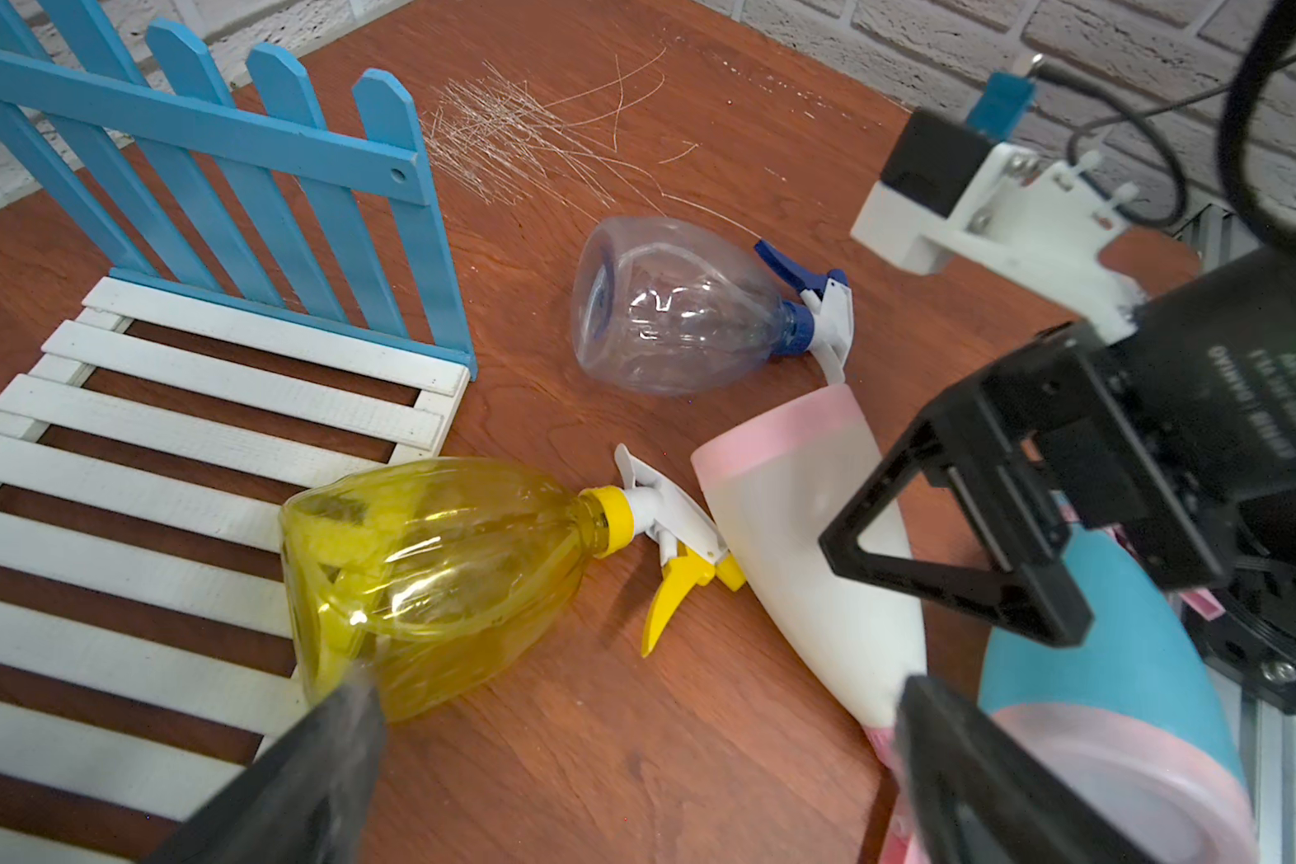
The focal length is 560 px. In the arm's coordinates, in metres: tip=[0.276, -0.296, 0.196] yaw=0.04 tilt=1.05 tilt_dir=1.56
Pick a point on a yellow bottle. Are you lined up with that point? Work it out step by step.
Yellow bottle: at (431, 568)
Where the gripper would land if lowered straight down: (607, 745)
Gap right in the image ≈ -0.068 m
Gap up in the image ≈ 0.047 m
Image right, in the arm's axes = (cos(yaw), sin(yaw)) = (cos(0.04), sin(0.04)) = (0.999, 0.040)
Image up, in the arm's axes = (-sin(yaw), cos(yaw)) = (-0.040, 0.999)
Move = gap right · image right + gap up · image up = -0.068 · (0.999, 0.040) + 0.047 · (-0.040, 0.999) = (-0.070, 0.044) m
Target = tip + move = (0.276, -0.296) + (-0.070, 0.044) = (0.206, -0.252) m
Distance to move = √((-0.070)² + 0.044²) = 0.083 m
Lined up (within 0.02 m)? 0.083 ≥ 0.02, so no
